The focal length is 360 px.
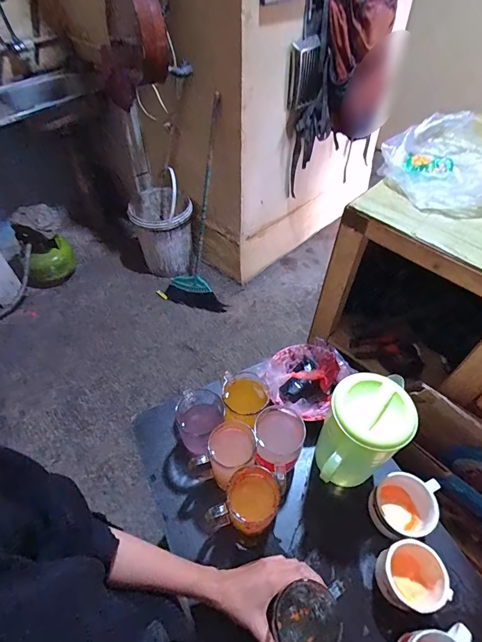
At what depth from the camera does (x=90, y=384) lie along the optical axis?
155.0 centimetres

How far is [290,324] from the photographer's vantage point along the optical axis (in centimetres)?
179.6

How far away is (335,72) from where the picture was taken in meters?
1.505

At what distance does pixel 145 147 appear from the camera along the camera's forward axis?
1934 millimetres

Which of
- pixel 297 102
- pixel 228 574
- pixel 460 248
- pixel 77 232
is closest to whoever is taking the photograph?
pixel 228 574

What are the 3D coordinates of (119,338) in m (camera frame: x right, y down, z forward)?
(-0.563, 0.081, 1.681)

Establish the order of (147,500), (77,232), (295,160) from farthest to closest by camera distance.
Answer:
(77,232) > (295,160) > (147,500)

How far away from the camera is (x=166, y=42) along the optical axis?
1.466 meters

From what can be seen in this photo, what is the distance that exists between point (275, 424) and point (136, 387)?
3.464 feet

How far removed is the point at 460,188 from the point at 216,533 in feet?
2.191

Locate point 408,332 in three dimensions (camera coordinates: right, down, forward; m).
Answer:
(0.363, 0.025, 0.786)

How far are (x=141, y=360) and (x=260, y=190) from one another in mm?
948

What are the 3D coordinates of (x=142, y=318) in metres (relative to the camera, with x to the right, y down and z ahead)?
(-0.477, -0.010, 1.753)

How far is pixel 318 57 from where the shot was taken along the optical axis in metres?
1.459

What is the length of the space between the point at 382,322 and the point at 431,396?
0.239 metres

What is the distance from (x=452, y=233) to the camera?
56.5 centimetres

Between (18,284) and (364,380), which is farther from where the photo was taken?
(18,284)

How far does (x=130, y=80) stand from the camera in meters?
1.955

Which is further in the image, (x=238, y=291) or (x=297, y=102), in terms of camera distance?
(x=238, y=291)

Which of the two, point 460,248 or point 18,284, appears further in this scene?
point 18,284

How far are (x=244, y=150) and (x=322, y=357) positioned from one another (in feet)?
3.829

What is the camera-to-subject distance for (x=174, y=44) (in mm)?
1470

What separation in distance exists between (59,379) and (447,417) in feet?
4.922
